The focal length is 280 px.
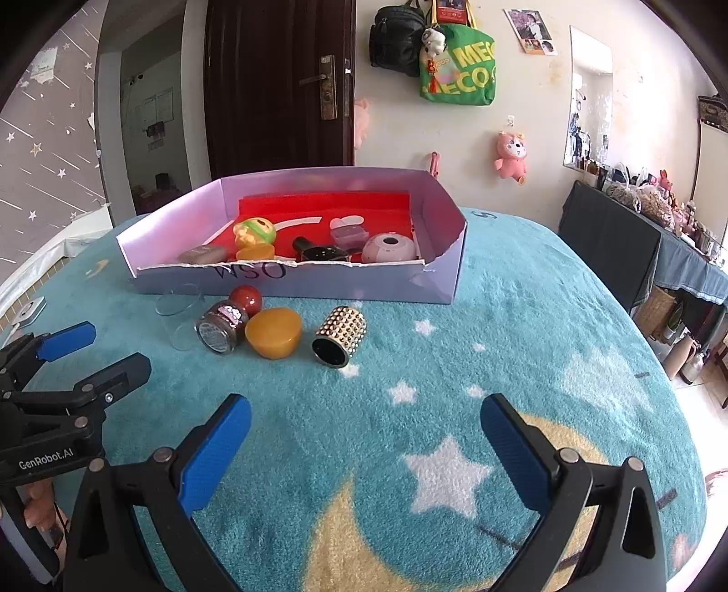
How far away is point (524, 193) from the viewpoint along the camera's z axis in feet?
3.64

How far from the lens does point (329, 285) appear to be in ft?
0.65

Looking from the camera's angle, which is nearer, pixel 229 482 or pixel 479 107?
pixel 229 482

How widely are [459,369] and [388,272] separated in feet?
0.26

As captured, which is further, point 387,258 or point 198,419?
point 387,258

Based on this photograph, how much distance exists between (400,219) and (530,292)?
186 millimetres

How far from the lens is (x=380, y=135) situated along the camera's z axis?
3.468ft

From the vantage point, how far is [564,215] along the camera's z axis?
3.614 feet

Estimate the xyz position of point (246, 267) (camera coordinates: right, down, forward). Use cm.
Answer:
(-8.3, -3.5, 18.2)

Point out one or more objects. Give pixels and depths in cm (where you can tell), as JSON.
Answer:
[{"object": "lilac cardboard box", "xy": [364, 285], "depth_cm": 19.6}, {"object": "clear plastic cup", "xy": [182, 314]}, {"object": "teal star-and-moon blanket", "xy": [501, 328], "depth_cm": 18.5}, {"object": "cluttered side table", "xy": [637, 228]}, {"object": "gold-studded cylinder", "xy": [340, 336], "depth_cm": 15.0}, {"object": "red cap", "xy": [246, 300], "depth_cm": 18.1}]

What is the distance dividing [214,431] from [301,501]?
0.05m

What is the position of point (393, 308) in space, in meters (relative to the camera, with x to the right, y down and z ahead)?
(0.021, -0.006, 0.205)

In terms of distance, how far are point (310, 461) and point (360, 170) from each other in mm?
343

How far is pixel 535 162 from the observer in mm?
1003

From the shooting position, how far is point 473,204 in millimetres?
1193

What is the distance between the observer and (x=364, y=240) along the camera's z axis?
25.9 cm

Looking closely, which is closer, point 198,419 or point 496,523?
point 496,523

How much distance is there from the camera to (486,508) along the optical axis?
92 mm
